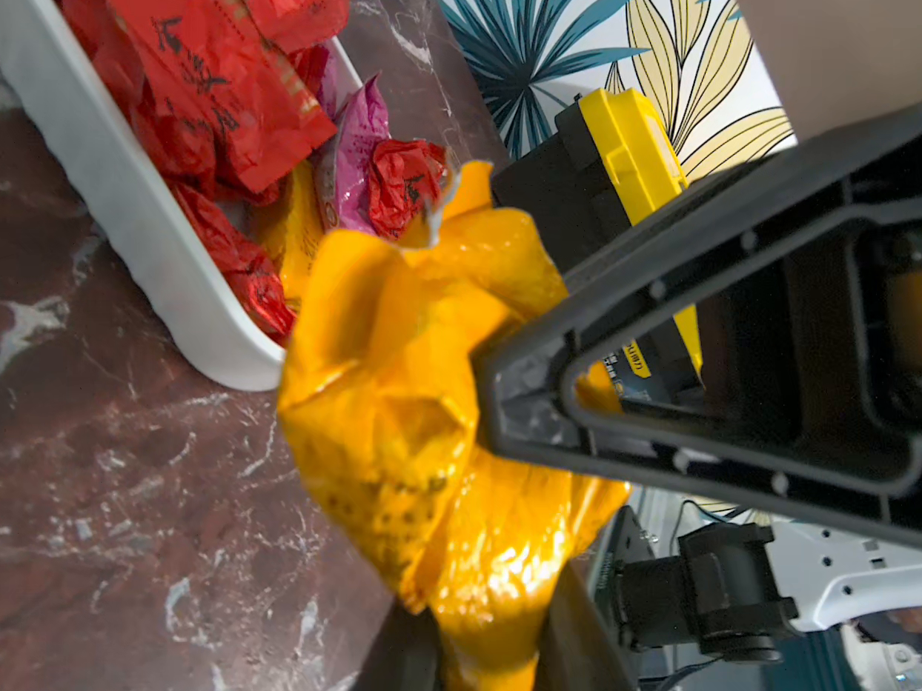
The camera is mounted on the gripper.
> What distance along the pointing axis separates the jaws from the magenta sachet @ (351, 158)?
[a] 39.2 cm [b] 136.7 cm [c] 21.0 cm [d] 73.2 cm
[c] 21.0 cm
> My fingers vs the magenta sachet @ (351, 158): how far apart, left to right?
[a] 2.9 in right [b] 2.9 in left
[b] 2.9 in left
